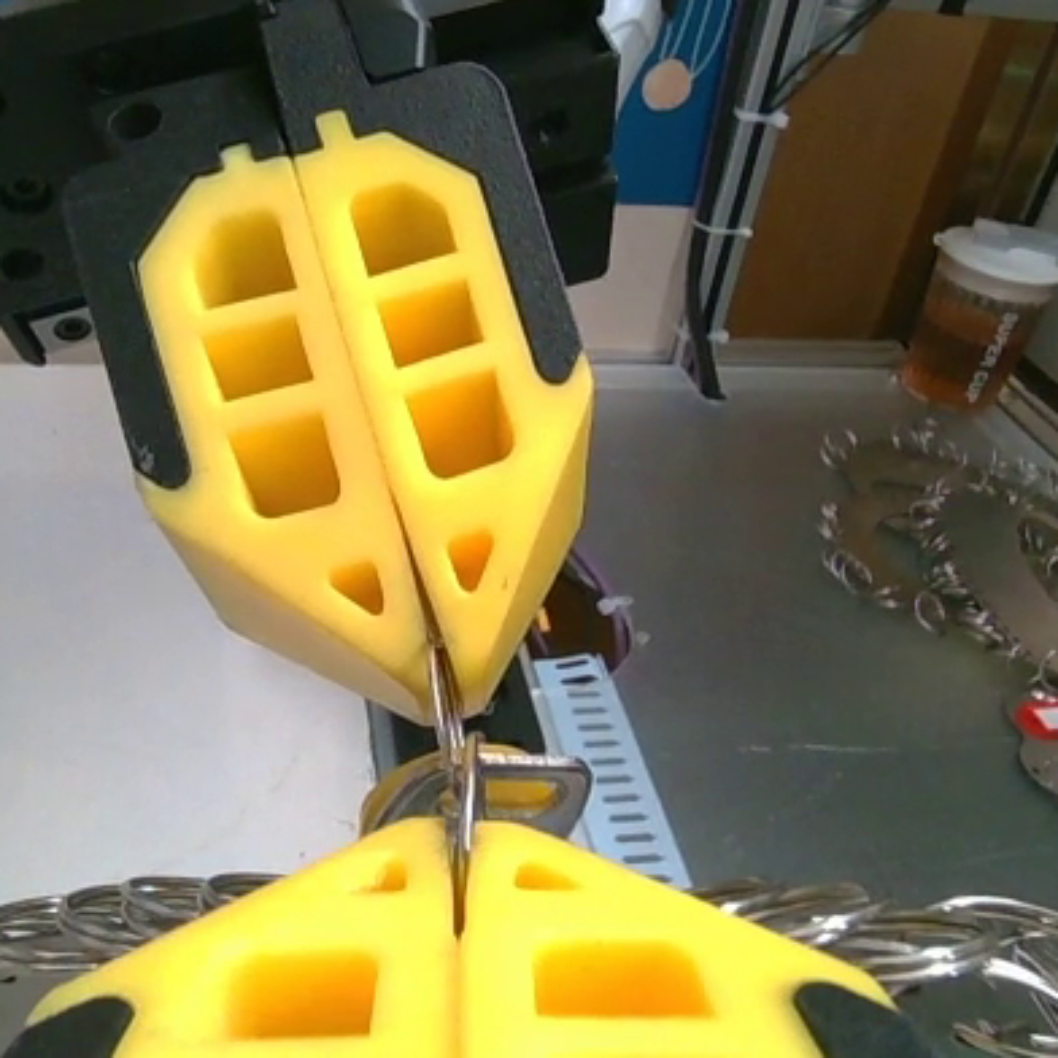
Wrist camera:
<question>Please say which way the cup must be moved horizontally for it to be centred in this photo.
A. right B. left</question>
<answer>B.</answer>
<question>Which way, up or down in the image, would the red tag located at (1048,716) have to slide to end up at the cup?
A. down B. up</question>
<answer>B.</answer>
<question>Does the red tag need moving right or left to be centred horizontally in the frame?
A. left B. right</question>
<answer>A.</answer>
